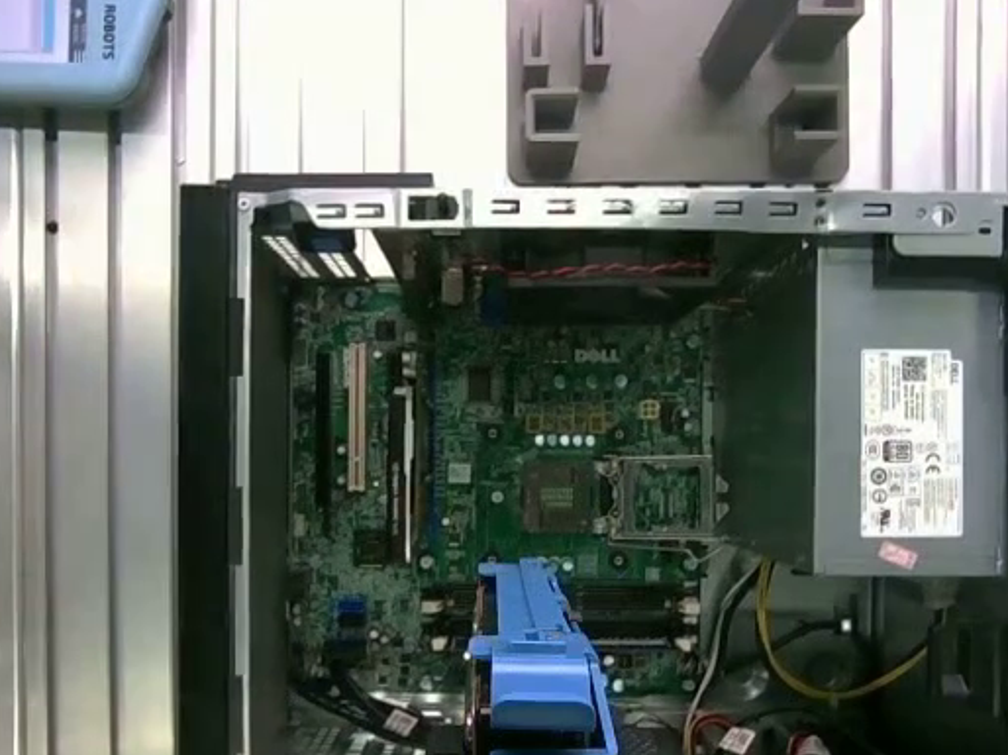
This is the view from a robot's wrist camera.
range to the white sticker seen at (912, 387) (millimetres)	320
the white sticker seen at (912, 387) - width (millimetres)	42
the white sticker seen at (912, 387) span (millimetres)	77
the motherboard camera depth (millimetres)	462
